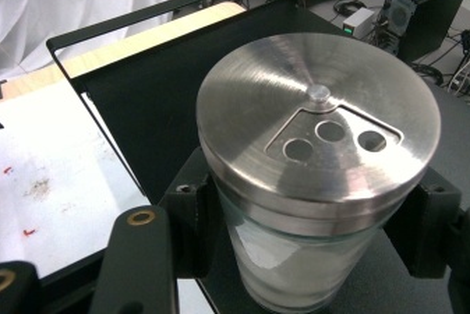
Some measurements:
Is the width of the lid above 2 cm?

yes

